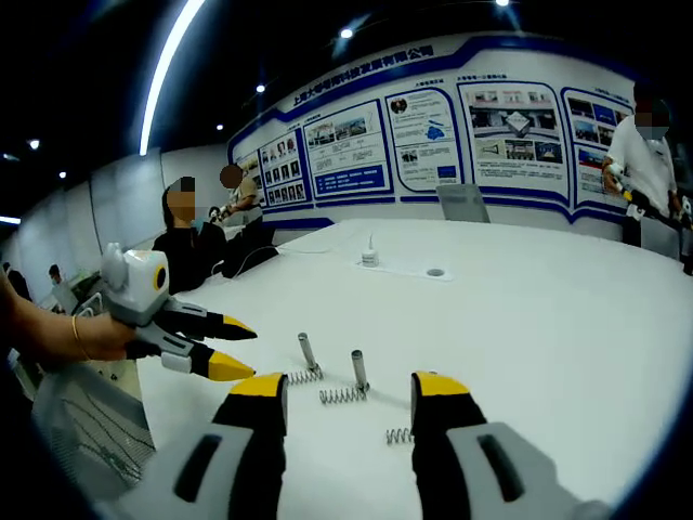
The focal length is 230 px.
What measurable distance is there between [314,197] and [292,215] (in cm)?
60.7

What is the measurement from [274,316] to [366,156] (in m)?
2.32

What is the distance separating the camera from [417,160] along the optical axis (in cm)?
199.6

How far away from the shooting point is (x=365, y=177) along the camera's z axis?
2422 mm

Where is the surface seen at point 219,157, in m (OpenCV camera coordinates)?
(-2.823, -2.365, 3.883)

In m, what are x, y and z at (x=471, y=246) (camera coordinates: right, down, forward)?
(0.371, -0.065, 0.628)

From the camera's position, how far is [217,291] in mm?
576

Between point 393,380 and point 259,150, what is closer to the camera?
point 393,380

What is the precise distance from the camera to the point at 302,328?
37.1 centimetres

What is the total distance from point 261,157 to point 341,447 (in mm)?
4034

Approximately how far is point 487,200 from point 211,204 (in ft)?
15.58

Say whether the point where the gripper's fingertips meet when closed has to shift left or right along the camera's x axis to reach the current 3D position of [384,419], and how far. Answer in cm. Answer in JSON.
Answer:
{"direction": "right", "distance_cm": 3.1}

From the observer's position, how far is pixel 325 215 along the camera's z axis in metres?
3.03

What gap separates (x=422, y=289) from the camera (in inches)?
17.19

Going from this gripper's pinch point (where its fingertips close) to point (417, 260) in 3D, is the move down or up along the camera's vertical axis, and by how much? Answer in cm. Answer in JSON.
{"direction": "up", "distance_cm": 8.1}

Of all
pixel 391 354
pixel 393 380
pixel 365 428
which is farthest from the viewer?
pixel 391 354

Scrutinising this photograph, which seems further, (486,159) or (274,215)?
(274,215)

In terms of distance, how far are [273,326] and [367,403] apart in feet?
0.77

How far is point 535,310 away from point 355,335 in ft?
1.04

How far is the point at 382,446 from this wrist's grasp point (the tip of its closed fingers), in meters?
0.12

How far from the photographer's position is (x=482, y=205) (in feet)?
4.47

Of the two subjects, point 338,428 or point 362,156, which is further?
point 362,156

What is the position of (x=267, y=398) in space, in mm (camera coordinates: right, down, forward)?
(-34, 53, 78)

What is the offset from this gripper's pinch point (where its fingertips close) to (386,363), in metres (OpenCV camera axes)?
(0.041, 0.061, 0.146)

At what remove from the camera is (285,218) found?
3.56m

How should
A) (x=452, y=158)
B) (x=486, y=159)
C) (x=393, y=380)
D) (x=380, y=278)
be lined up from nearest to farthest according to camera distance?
(x=393, y=380) < (x=380, y=278) < (x=486, y=159) < (x=452, y=158)

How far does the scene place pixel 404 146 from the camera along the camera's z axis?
2.01 meters
